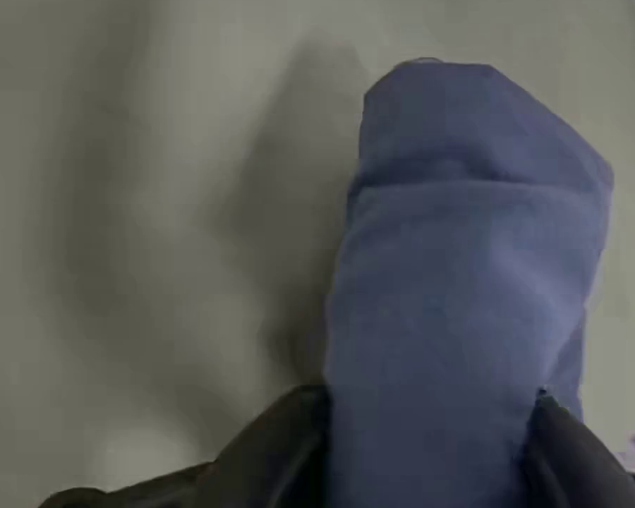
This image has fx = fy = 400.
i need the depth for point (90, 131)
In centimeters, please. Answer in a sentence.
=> Point (90, 131) lies at roughly 9.3 cm from the camera.
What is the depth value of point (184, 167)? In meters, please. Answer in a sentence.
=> Point (184, 167) lies at roughly 0.107 m from the camera.
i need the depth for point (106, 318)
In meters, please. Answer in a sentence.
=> In camera coordinates, point (106, 318) has a depth of 0.095 m.
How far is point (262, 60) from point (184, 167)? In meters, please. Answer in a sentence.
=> Going straight from point (262, 60) to point (184, 167) covers 0.044 m.
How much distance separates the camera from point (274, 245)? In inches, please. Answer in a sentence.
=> The camera is separated from point (274, 245) by 4.8 in.
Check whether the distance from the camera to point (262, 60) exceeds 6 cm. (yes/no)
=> Yes.
